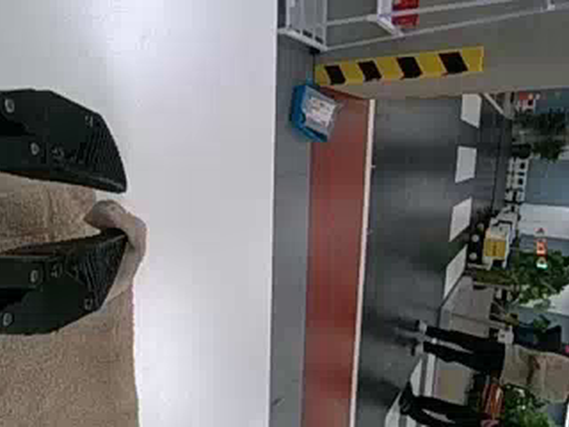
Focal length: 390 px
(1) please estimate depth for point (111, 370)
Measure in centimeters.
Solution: About 27.5 centimeters.
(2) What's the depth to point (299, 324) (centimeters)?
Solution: About 229.6 centimeters.
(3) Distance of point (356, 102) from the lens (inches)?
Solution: About 104.6 inches.
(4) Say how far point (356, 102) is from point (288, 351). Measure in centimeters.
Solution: About 167.6 centimeters.
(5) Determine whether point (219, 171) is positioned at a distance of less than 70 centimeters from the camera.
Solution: Yes.
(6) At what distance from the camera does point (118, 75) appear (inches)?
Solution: About 10.8 inches.
